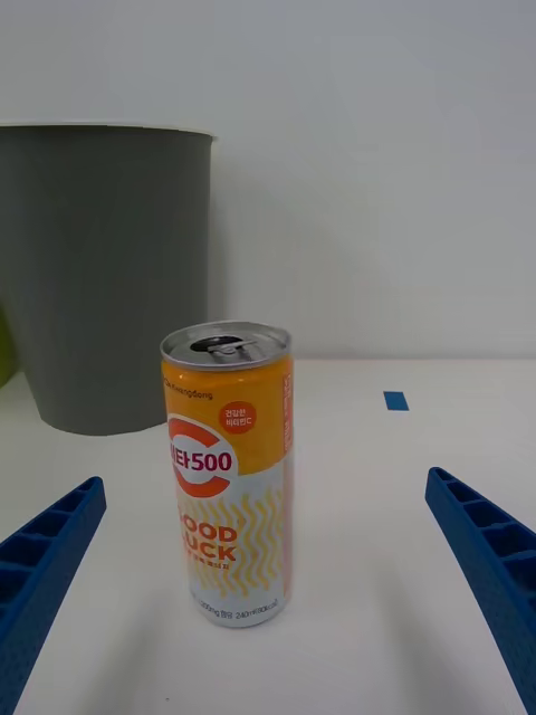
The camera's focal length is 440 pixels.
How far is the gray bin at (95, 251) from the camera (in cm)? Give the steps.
True size ~ 22.6 cm
Edge pixels: (106, 125), (106, 434)
Size in the image = 434 - 125 = 309 px
Distance from the camera = focal length * true size / size in the image = 440 * 22.6 / 309 = 32.2 cm
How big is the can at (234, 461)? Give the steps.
True size ~ 13.6 cm
Edge pixels: (223, 322), (249, 625)
Size in the image = sqrt((249 - 223)**2 + (625 - 322)**2) = 304 px
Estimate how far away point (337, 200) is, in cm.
45.0
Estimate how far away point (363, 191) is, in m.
0.445
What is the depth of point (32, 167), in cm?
27.0
